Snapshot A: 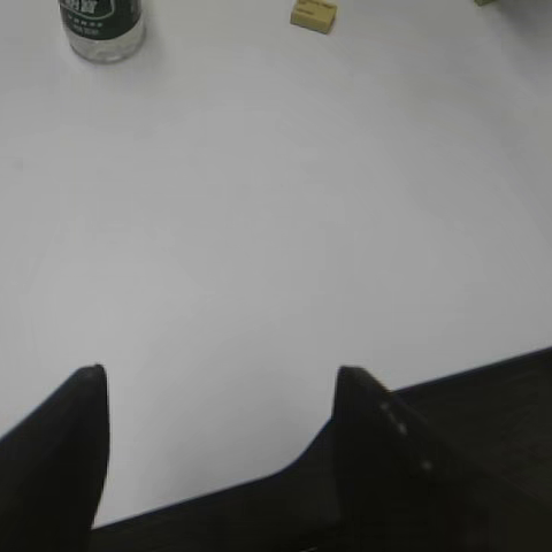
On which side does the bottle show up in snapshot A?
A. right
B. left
B.
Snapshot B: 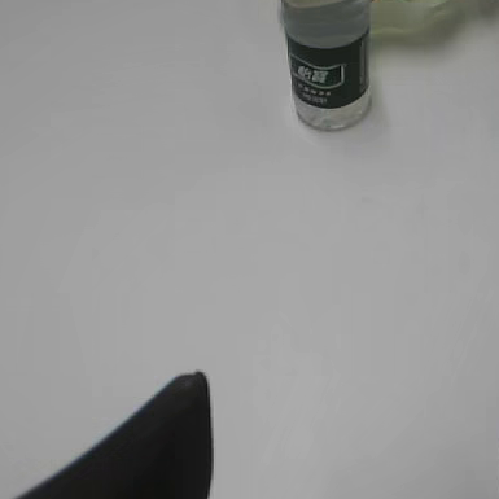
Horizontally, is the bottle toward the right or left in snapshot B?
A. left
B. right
B.
